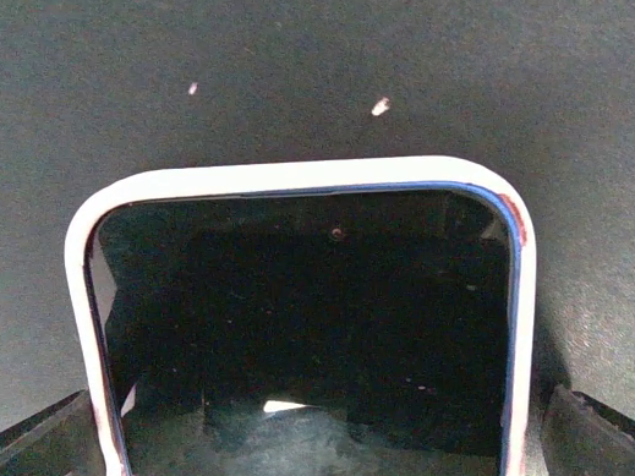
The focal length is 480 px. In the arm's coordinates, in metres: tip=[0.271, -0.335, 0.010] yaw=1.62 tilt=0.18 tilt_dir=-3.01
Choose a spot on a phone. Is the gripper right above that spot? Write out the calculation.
Phone: pixel (300, 345)
Spot straight below the gripper: (328, 416)
Offset right in the image: about -0.005 m
Offset up in the image: about 0.017 m
Image right, in the arm's axes = (cos(yaw), sin(yaw)) = (cos(1.62), sin(1.62)) = (-0.049, 0.999)
Image up, in the arm's axes = (-sin(yaw), cos(yaw)) = (-0.999, -0.049)
Move = offset right * image right + offset up * image up = -0.005 * (-0.049, 0.999) + 0.017 * (-0.999, -0.049) = (-0.017, -0.006) m
New position = tip + move = (0.271, -0.335) + (-0.017, -0.006) = (0.254, -0.341) m
Distance to move = sqrt((-0.017)^2 + (-0.006)^2) = 0.018 m
Lined up (within 0.02 m)? 0.018 < 0.02, so yes
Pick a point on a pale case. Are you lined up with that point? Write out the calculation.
Pale case: pixel (288, 174)
Spot straight below the gripper: (328, 416)
Offset right in the image: about -0.007 m
Offset up in the image: about 0.048 m
Image right, in the arm's axes = (cos(yaw), sin(yaw)) = (cos(1.62), sin(1.62)) = (-0.049, 0.999)
Image up, in the arm's axes = (-sin(yaw), cos(yaw)) = (-0.999, -0.049)
Move = offset right * image right + offset up * image up = -0.007 * (-0.049, 0.999) + 0.048 * (-0.999, -0.049) = (-0.048, -0.009) m
New position = tip + move = (0.271, -0.335) + (-0.048, -0.009) = (0.223, -0.344) m
Distance to move = sqrt((-0.048)^2 + (-0.009)^2) = 0.049 m
Lined up (within 0.02 m)? 0.049 >= 0.02, so no
